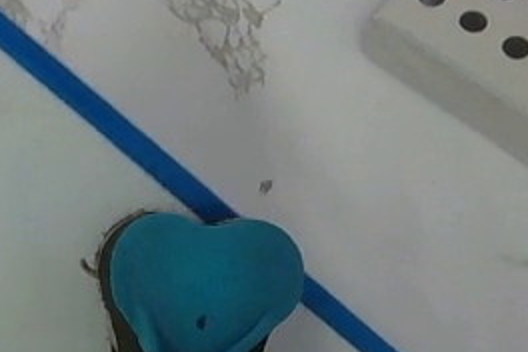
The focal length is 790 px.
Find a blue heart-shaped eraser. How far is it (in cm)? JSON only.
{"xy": [205, 291], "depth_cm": 14.6}
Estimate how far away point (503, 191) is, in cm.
23.5
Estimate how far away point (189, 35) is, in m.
0.272
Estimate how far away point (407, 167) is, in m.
0.243
